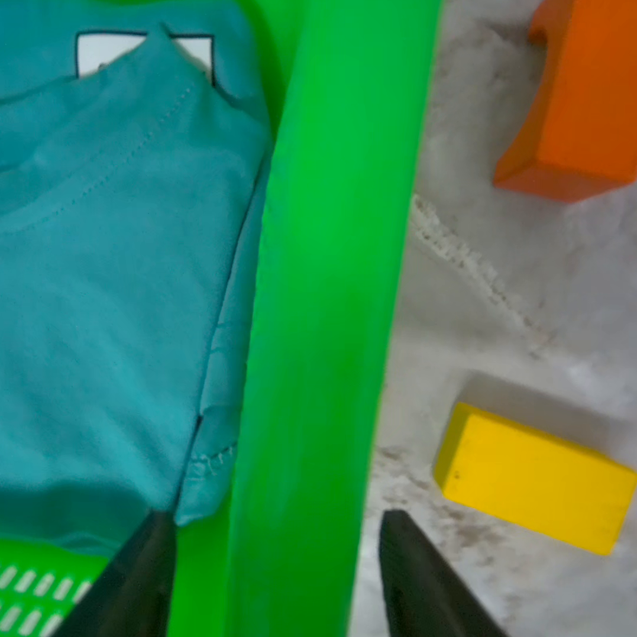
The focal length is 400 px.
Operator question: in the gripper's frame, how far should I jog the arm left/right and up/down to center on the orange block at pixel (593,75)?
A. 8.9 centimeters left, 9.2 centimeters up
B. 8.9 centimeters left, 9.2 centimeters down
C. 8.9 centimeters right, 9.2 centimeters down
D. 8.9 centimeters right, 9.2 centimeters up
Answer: D.
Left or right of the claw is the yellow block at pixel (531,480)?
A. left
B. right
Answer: B.
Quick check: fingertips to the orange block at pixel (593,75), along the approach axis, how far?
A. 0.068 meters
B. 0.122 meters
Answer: A.
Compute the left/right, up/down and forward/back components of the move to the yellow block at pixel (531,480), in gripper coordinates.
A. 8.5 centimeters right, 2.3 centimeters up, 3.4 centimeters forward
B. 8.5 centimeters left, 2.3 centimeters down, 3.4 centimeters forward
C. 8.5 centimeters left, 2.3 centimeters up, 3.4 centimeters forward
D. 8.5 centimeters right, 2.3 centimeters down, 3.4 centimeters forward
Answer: D.
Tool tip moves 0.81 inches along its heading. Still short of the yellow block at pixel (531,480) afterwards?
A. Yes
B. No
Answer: A.
